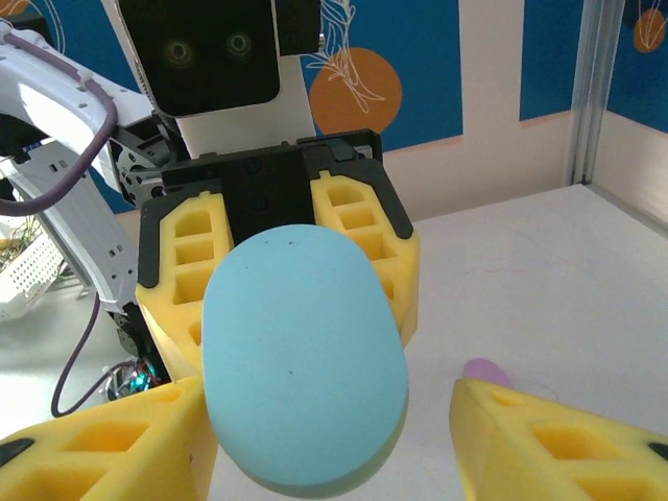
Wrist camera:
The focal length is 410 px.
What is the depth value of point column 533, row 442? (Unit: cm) Looks like 6.4 centimetres.
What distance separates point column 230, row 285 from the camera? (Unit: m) Point column 230, row 285 sits about 0.091 metres away.
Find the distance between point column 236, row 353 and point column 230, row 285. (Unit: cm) About 1.8 centimetres apart.
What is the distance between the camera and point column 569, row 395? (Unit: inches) Roughly 17.3 inches from the viewpoint.
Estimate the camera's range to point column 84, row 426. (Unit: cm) It's about 6.8 centimetres away.
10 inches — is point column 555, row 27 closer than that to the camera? No.
